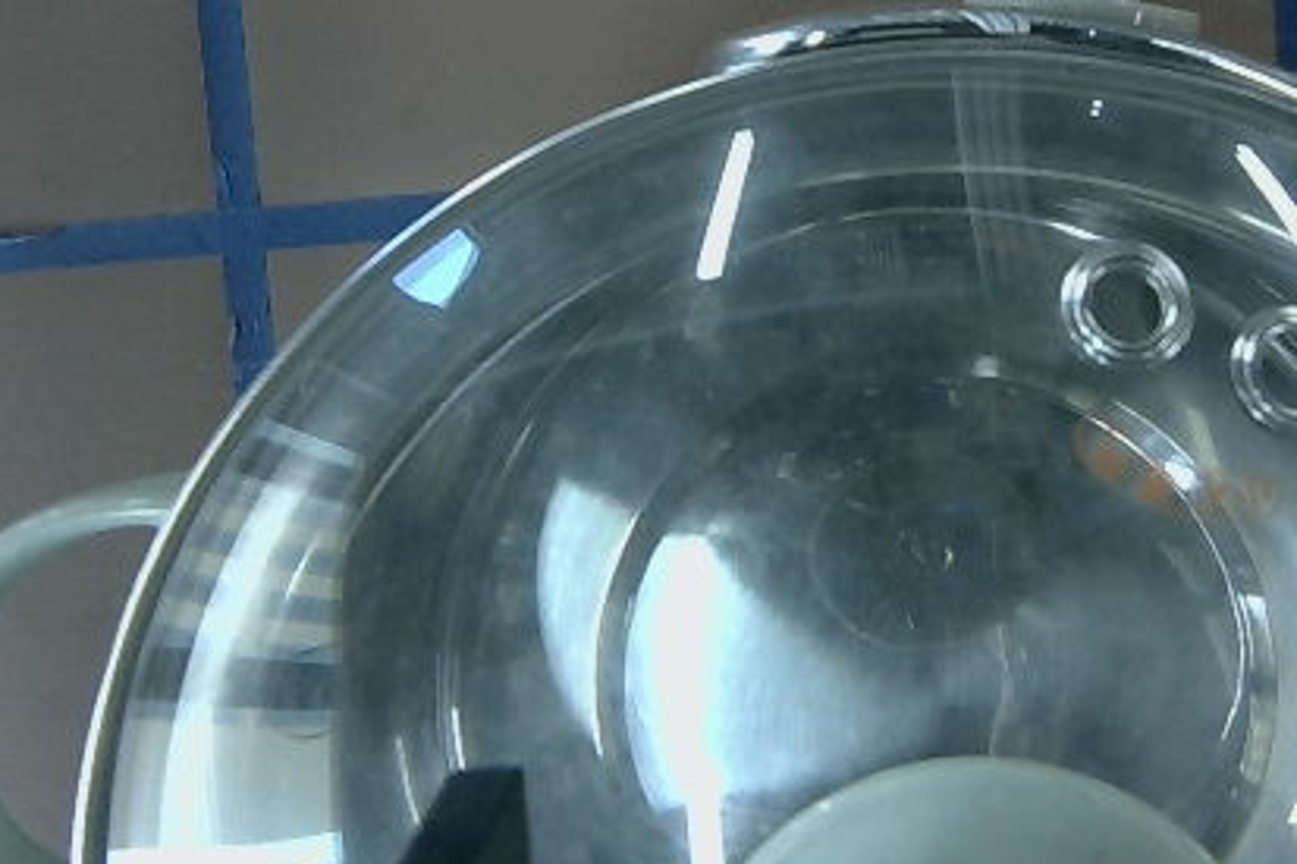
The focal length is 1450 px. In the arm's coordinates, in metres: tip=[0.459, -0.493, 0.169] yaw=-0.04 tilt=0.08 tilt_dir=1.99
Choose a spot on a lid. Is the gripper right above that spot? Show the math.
Lid: pixel (1078, 406)
Spot straight below the gripper: (959, 753)
Error right in the image ≈ 0.027 m
Error up in the image ≈ 0.027 m
Image right, in the arm's axes = (cos(yaw), sin(yaw)) = (cos(-0.04), sin(-0.04)) = (0.999, -0.040)
Image up, in the arm's axes = (-sin(yaw), cos(yaw)) = (0.040, 0.999)
Move = error right * image right + error up * image up = 0.027 * (0.999, -0.040) + 0.027 * (0.040, 0.999) = (0.028, 0.026) m
Target = tip + move = (0.459, -0.493) + (0.028, 0.026) = (0.487, -0.467) m
Distance to move = sqrt(0.028^2 + 0.026^2) = 0.038 m
Lined up (within 0.02 m)? 0.038 >= 0.02, so no
